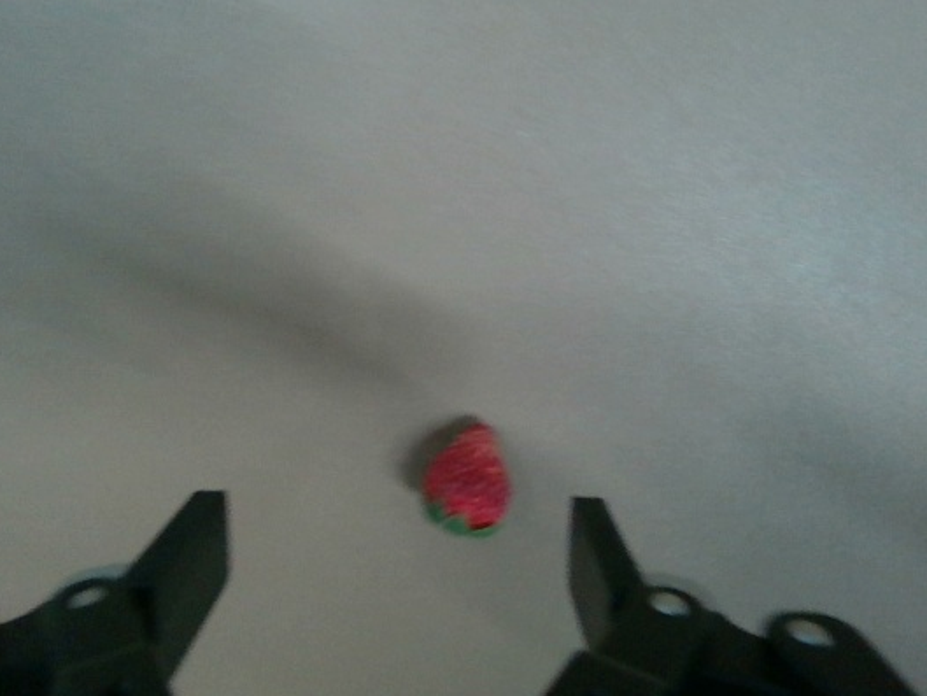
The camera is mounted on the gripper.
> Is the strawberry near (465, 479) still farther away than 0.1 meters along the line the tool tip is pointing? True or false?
false
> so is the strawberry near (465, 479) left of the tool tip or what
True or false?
false
